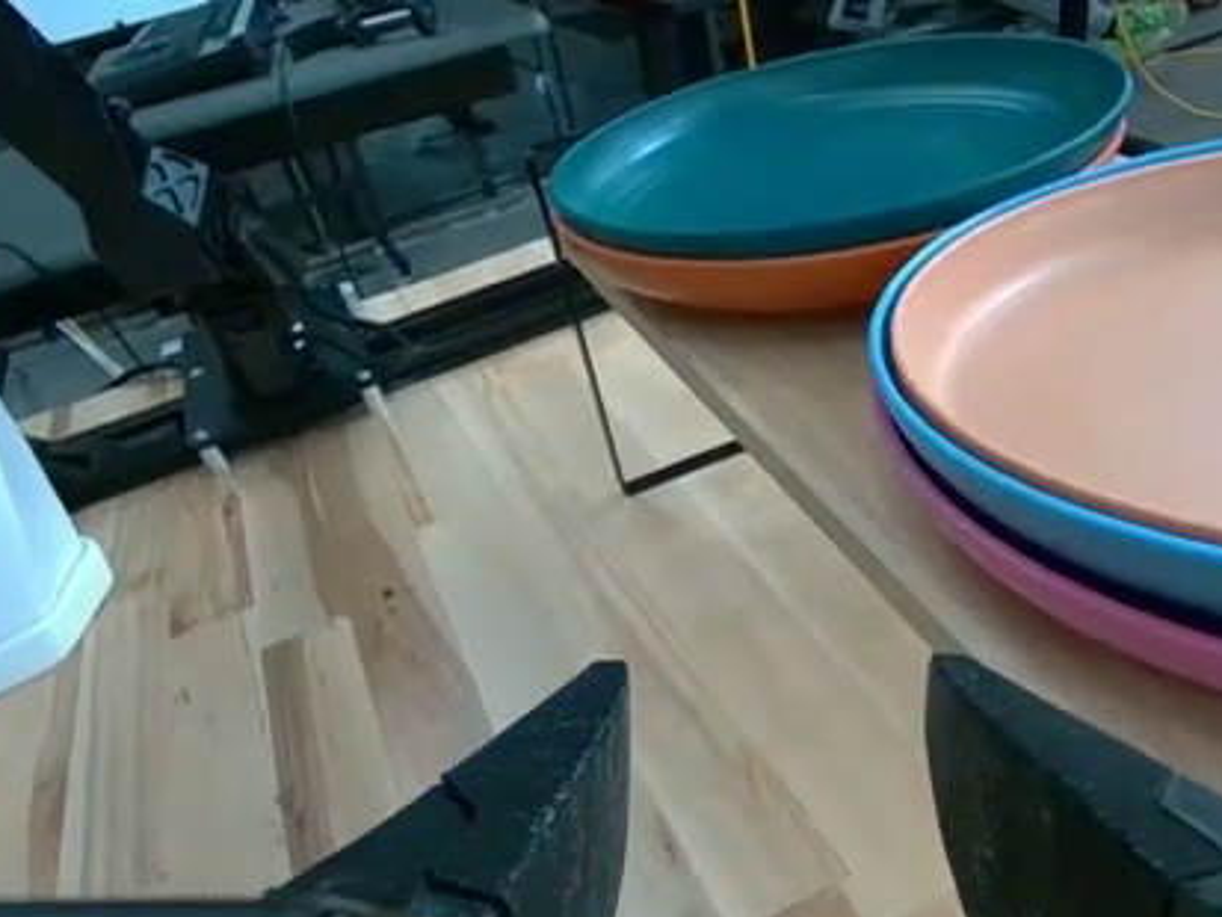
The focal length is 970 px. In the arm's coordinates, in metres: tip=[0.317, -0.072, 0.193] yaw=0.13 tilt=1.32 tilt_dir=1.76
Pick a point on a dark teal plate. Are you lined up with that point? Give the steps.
Dark teal plate: pixel (850, 134)
Going straight down, the gripper lands: below the image
Offset right in the image ≈ 0.047 m
Offset up in the image ≈ 0.311 m
Image right, in the arm's axes = (cos(yaw), sin(yaw)) = (cos(0.13), sin(0.13)) = (0.992, 0.130)
Image up, in the arm's axes = (-sin(yaw), cos(yaw)) = (-0.130, 0.992)
Move = offset right * image right + offset up * image up = 0.047 * (0.992, 0.130) + 0.311 * (-0.130, 0.992) = (0.006, 0.315) m
Target = tip + move = (0.317, -0.072) + (0.006, 0.315) = (0.323, 0.243) m
Length of the move = sqrt(0.006^2 + 0.315^2) = 0.315 m
Lined up (within 0.02 m)? 0.315 >= 0.02, so no
